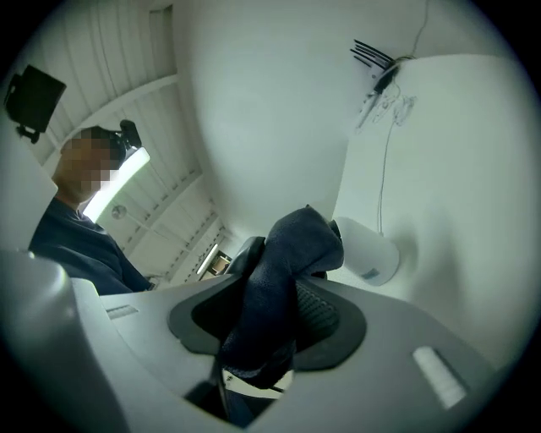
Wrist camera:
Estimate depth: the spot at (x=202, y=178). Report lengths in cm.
~244.2 cm
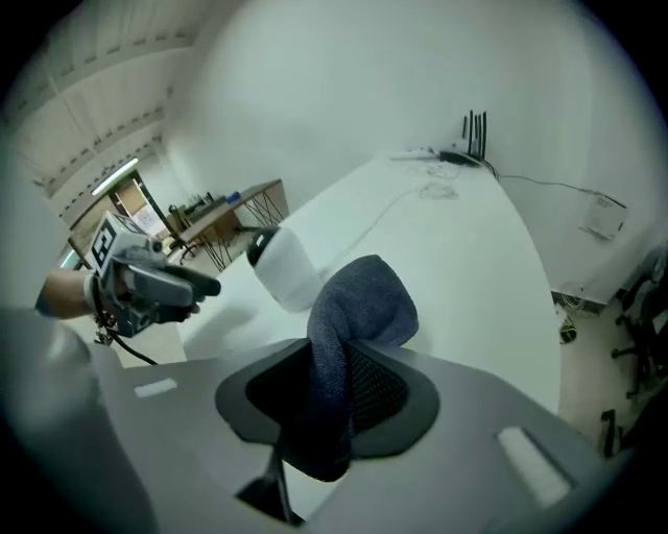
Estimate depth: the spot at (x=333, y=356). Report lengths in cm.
~9.3 cm
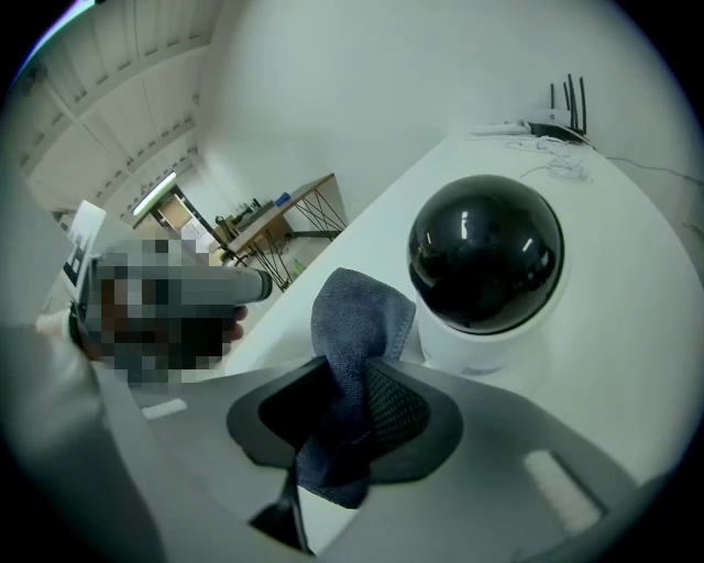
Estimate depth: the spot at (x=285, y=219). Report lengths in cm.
~233.8 cm
